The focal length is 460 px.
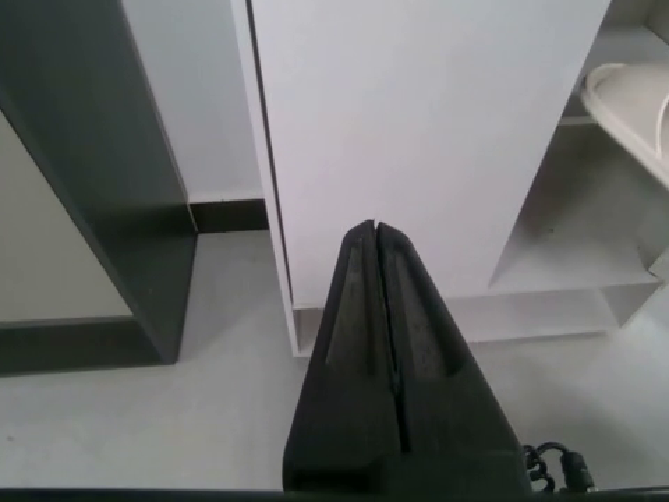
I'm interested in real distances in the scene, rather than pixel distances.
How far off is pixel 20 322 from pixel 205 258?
0.978 feet

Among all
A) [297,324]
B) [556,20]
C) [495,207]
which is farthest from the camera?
[297,324]

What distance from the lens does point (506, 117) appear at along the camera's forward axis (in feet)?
1.241

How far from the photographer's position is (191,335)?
2.261ft

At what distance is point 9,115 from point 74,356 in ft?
1.306

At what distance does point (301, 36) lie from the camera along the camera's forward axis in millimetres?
314

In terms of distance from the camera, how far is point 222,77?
2.035 feet

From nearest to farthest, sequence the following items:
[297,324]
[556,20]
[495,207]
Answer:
[556,20]
[495,207]
[297,324]

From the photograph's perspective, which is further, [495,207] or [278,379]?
[278,379]

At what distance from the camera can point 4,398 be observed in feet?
2.056

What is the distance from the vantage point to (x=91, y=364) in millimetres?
632

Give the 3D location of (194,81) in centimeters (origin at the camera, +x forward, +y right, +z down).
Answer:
(62.1, -19.0, -22.9)

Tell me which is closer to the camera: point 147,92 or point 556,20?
point 556,20

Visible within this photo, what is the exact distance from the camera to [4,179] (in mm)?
383

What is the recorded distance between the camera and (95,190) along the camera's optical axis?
1.493 ft

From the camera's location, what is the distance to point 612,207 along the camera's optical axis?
64.6 cm

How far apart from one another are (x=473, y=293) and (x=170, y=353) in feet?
1.368

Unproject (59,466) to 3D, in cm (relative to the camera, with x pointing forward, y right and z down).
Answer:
(57.5, -35.0, 27.4)

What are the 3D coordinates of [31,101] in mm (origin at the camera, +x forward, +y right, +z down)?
(358, -237, -117)

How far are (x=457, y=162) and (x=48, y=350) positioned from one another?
594 mm

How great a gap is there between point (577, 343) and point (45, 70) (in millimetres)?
731

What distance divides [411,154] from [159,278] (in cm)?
39.2

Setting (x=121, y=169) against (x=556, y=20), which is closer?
(x=556, y=20)
